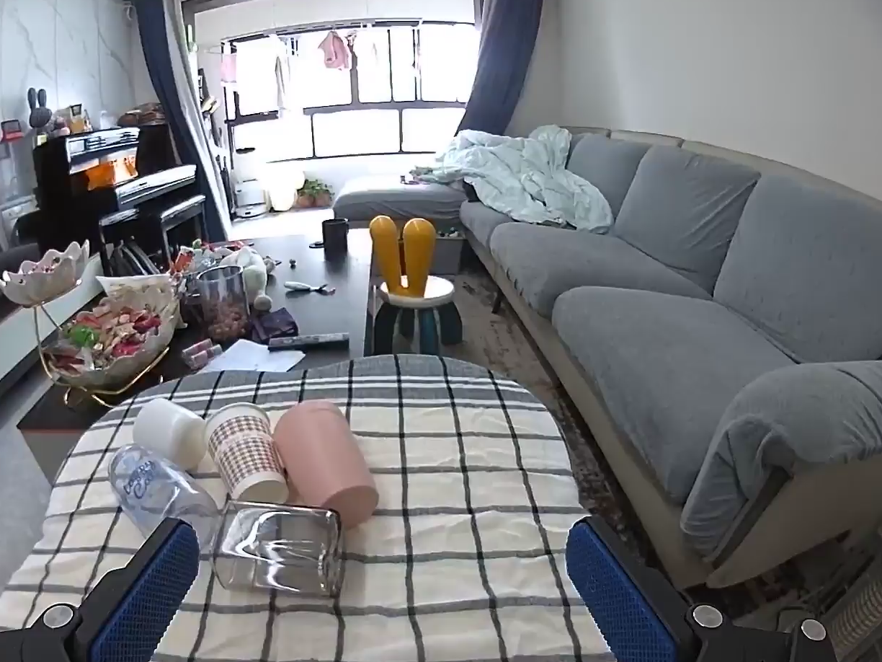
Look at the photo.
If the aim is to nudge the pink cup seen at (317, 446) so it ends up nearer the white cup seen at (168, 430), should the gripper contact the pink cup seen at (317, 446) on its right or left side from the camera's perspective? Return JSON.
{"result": "right"}
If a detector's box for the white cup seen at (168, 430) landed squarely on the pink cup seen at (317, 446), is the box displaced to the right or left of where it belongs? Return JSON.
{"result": "right"}
